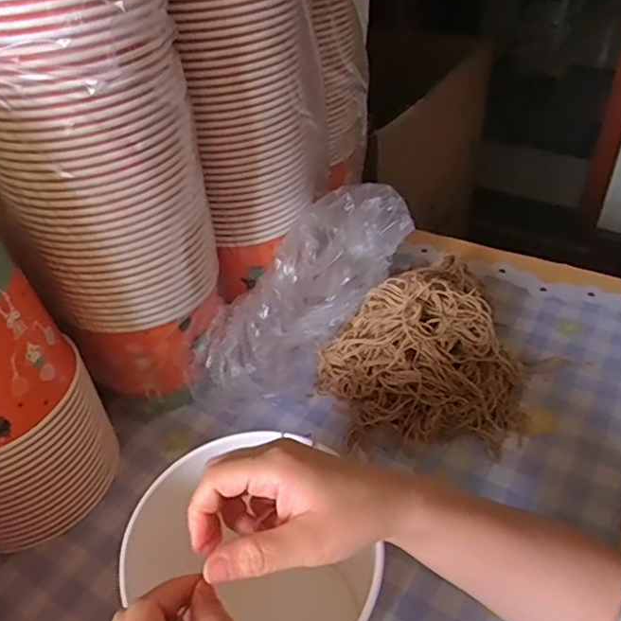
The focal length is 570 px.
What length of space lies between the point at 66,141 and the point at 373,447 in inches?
15.25

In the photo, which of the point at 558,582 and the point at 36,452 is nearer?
the point at 558,582

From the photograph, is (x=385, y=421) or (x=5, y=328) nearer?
(x=5, y=328)

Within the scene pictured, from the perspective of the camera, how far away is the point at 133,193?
444mm

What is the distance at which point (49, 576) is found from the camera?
49.3 centimetres

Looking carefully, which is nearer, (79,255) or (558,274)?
(79,255)

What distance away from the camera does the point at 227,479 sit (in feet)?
0.972

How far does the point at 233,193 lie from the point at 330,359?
0.659 ft

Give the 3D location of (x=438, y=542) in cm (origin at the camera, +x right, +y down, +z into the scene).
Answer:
(7.2, 13.1, 32.7)

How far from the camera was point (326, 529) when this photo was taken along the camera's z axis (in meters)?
0.291

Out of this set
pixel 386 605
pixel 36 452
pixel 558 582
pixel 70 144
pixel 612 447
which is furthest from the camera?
pixel 612 447

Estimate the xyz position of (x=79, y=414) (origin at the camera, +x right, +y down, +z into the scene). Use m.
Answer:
(-0.215, 0.096, 0.530)

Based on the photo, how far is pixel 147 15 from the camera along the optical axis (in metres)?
0.379

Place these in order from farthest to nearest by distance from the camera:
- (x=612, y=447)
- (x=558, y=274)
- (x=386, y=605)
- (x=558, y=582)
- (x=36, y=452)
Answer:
(x=558, y=274), (x=612, y=447), (x=36, y=452), (x=386, y=605), (x=558, y=582)

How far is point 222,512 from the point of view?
32.9 cm

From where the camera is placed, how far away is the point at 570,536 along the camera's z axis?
1.237ft

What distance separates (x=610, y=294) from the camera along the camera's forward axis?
0.748 meters

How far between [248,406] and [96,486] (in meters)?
0.162

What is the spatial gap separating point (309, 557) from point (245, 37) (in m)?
0.426

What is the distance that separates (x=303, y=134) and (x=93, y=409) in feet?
1.146

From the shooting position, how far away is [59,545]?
513 millimetres

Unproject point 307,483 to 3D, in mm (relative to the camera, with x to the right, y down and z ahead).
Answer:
(-2, 88, 294)

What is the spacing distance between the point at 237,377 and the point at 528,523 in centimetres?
30.1
